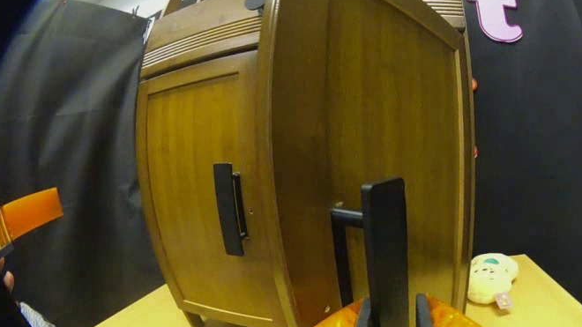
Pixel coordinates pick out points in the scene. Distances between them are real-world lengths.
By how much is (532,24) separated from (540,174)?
0.64 metres

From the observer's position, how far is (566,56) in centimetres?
54.7

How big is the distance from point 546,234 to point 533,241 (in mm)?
54

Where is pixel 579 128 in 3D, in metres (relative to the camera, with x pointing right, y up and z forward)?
(0.882, 0.154, 0.533)

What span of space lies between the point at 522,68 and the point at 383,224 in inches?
37.13

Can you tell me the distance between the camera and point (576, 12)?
1.651 ft

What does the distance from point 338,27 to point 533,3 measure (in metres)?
1.13

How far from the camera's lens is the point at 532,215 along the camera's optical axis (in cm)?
62.1

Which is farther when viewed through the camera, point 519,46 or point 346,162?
point 519,46

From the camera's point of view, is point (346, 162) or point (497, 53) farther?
point (497, 53)

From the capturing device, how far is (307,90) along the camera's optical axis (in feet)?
0.40

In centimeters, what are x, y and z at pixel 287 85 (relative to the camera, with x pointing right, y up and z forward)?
(-0.3, 3.7, 11.6)

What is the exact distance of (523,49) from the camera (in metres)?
0.63

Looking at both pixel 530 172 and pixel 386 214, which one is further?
pixel 530 172

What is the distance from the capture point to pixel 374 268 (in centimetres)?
10.5

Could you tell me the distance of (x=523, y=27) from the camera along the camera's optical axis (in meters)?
0.63

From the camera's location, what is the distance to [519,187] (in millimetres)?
643
